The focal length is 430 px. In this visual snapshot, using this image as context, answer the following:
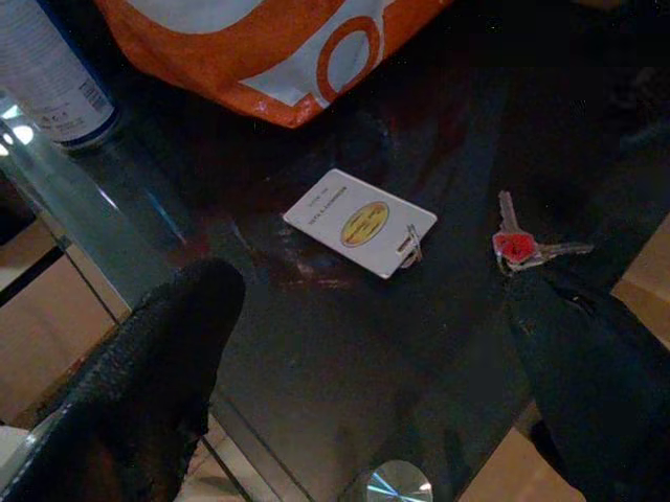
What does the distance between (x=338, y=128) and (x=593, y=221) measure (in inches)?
7.01

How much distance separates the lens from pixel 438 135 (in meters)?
0.294

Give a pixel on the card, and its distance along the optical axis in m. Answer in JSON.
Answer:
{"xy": [360, 223], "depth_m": 0.259}

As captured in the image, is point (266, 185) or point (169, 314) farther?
point (266, 185)

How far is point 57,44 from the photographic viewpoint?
0.289 m

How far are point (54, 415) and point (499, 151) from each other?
0.278 meters

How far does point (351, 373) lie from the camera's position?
224 mm

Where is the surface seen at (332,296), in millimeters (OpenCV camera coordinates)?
(-4, 26, 246)

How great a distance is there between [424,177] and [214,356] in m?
0.219

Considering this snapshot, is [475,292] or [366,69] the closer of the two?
[475,292]

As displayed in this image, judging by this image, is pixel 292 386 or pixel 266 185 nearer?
pixel 292 386

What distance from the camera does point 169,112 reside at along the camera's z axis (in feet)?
1.163

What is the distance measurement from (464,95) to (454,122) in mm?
28

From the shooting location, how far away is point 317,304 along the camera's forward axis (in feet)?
0.806

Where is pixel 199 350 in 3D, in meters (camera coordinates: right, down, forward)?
(-0.026, 0.018, 0.078)

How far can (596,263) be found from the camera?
22.8 centimetres

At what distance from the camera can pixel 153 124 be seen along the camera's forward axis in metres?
0.350

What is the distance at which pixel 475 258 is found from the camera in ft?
0.790
